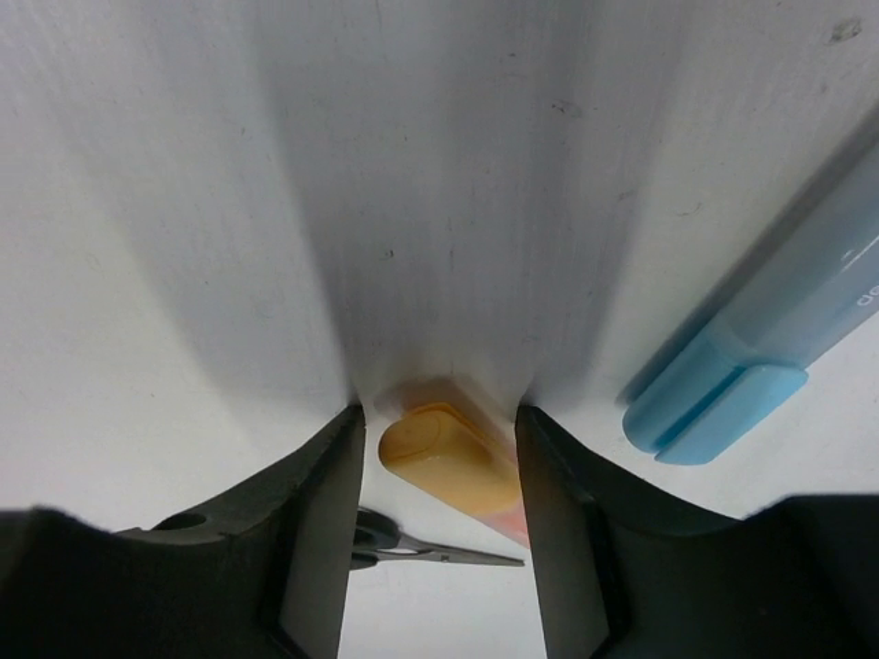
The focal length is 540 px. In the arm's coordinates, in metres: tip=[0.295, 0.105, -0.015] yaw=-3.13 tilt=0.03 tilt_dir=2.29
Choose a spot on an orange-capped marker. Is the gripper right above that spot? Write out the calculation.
Orange-capped marker: at (447, 467)
Going straight down, the gripper lands at: (439, 418)
Error right in the image ≈ 0.001 m
Error up in the image ≈ 0.005 m (measured parallel to the ground, though from here the point appears below the landing spot)
Image right, in the arm's axes = (cos(yaw), sin(yaw)) = (cos(-3.13), sin(-3.13)) = (-1.000, -0.012)
Image up, in the arm's axes = (-sin(yaw), cos(yaw)) = (0.012, -1.000)
Move = error right × image right + error up × image up = 0.001 × (-1.000, -0.012) + 0.005 × (0.012, -1.000) = (-0.001, -0.005) m
Target = tip + move = (0.295, 0.105) + (-0.001, -0.005) = (0.294, 0.100) m
Distance to move = √((-0.001)² + (-0.005)²) = 0.005 m
Lined up (within 0.02 m)? 0.005 < 0.02, so yes
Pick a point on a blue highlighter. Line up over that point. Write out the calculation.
Blue highlighter: at (769, 345)
Going straight down, the gripper lands at: (439, 418)
Error right in the image ≈ 0.067 m
Error up in the image ≈ 0.044 m
Image right, in the arm's axes = (cos(yaw), sin(yaw)) = (cos(-3.13), sin(-3.13)) = (-1.000, -0.012)
Image up, in the arm's axes = (-sin(yaw), cos(yaw)) = (0.012, -1.000)
Move = error right × image right + error up × image up = 0.067 × (-1.000, -0.012) + 0.044 × (0.012, -1.000) = (-0.066, -0.045) m
Target = tip + move = (0.295, 0.105) + (-0.066, -0.045) = (0.229, 0.060) m
Distance to move = √((-0.066)² + (-0.045)²) = 0.080 m
Lined up before moving (within 0.02 m)? 0.080 ≥ 0.02, so no
